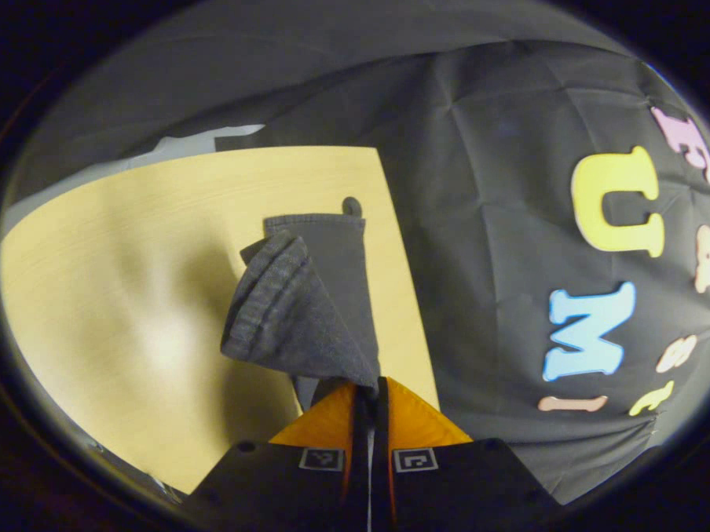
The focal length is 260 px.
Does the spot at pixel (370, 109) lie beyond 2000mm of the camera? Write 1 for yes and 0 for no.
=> 0
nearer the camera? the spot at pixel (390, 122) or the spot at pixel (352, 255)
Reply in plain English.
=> Measured from the camera, the closer of the spot at pixel (390, 122) and the spot at pixel (352, 255) is the spot at pixel (352, 255).
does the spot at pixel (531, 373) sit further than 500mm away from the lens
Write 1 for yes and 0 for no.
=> 1
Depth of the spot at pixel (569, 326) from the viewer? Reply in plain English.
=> Seen from the camera, the spot at pixel (569, 326) lies at a depth of 558mm.
